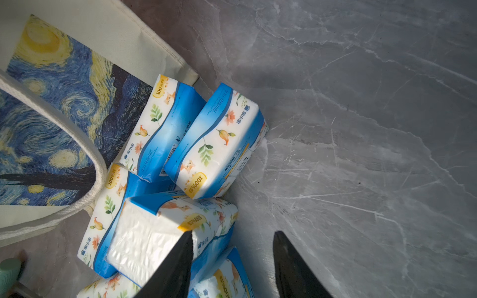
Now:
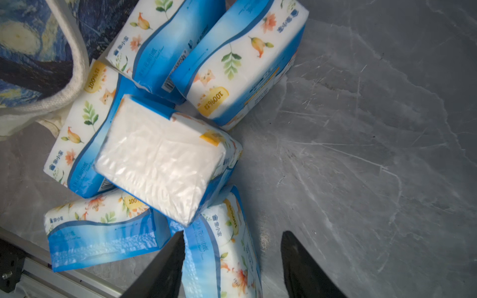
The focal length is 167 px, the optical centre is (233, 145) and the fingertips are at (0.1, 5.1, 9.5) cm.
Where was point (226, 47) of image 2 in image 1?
[201, 140]
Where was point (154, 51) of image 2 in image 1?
[150, 151]
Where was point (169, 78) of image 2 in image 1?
[163, 169]
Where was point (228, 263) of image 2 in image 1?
out of view
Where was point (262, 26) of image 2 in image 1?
[226, 120]
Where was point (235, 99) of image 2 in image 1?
[213, 180]
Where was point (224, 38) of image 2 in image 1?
[199, 134]
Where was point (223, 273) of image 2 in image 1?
out of view
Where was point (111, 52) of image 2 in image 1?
[122, 156]
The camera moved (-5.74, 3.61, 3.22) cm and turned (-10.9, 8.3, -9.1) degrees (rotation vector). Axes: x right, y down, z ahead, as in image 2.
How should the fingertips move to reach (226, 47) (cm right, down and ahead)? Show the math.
Same point in image 1: (201, 140)
Lens distortion: small, but non-square pixels can throw off triangulation
Depth by eye ~ 16.1 cm
Right of the camera ~ -0.6 cm
Down from the camera ~ -8.8 cm
From the fingertips = (right, down, depth) - fingertips = (-0.6, -8.8, 16.1) - (0.1, 5.1, 9.5) = (-0.7, -13.9, 6.6) cm
If I closed now, would that point be between the fingertips? no
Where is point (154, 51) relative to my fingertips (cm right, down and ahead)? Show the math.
Same point in image 1: (150, 151)
Lens distortion: small, but non-square pixels can throw off triangulation
Depth by eye ~ 16.9 cm
Right of the camera ~ -8.0 cm
Down from the camera ~ -8.9 cm
From the fingertips = (right, down, depth) - fingertips = (-8.0, -8.9, 16.9) - (0.1, 5.1, 9.5) = (-8.1, -14.0, 7.4) cm
If I closed now, would that point be between the fingertips? no
